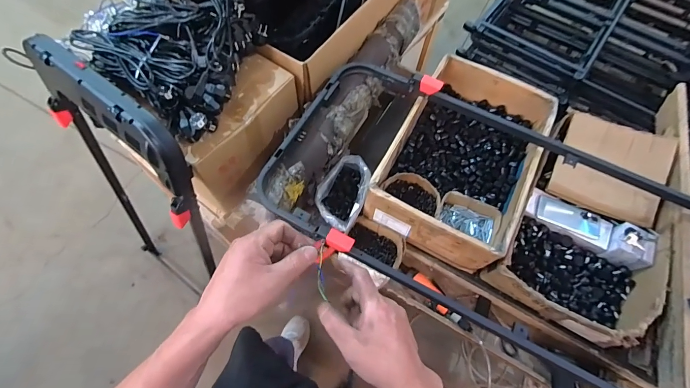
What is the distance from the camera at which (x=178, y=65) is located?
76.6cm

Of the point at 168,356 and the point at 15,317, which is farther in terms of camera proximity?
the point at 15,317

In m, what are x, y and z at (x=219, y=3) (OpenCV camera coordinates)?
(-0.279, -0.425, 0.749)

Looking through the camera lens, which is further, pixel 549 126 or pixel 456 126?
pixel 456 126

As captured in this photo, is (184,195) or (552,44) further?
(552,44)

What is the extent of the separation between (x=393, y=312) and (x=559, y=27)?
6.938ft

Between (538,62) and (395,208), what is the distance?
1.282 metres

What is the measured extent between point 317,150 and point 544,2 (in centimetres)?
173.9

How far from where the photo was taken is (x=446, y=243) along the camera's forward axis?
32.04 inches

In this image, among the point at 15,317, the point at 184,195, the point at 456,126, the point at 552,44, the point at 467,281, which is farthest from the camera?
the point at 552,44

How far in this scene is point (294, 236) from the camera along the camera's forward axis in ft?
1.364

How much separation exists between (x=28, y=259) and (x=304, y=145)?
5.246ft

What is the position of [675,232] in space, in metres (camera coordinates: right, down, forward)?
(0.797, 0.094, 0.811)

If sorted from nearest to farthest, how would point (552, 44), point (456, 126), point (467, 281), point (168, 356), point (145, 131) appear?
point (168, 356) → point (145, 131) → point (467, 281) → point (456, 126) → point (552, 44)

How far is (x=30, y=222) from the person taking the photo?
5.246 ft

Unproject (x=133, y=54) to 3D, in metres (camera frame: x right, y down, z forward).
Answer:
(-0.488, -0.321, 0.774)

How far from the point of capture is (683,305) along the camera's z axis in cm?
71.8

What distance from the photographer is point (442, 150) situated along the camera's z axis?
3.427 feet

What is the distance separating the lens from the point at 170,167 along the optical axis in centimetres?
69.3

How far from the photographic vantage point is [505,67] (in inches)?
65.02

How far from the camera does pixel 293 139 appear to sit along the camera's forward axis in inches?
32.01

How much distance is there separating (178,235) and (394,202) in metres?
1.268

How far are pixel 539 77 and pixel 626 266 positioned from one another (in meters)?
1.083
